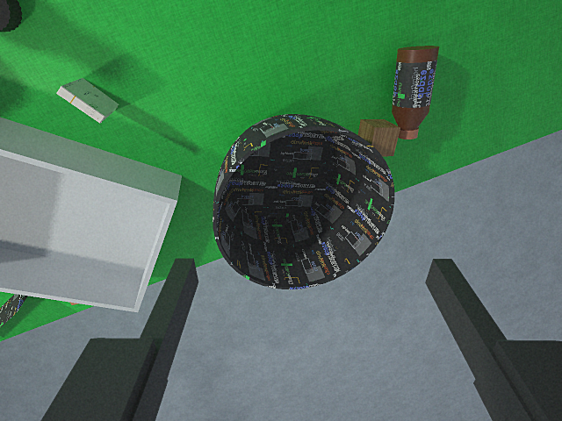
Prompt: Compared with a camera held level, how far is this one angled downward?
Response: 58°

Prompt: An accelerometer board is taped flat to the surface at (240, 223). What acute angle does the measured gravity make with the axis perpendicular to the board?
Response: 78°

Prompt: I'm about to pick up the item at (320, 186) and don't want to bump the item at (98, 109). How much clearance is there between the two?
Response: 0.136 m

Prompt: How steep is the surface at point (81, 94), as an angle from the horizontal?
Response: 89°

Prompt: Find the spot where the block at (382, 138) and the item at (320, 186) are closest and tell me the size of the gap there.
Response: 0.024 m

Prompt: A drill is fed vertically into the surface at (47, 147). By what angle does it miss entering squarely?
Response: 90°

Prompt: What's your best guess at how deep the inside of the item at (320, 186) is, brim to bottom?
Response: 0.145 m

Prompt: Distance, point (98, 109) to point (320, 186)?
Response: 0.324 m

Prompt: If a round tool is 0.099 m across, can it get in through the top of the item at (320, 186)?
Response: Yes

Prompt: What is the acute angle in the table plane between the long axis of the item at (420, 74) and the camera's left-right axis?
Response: 85°

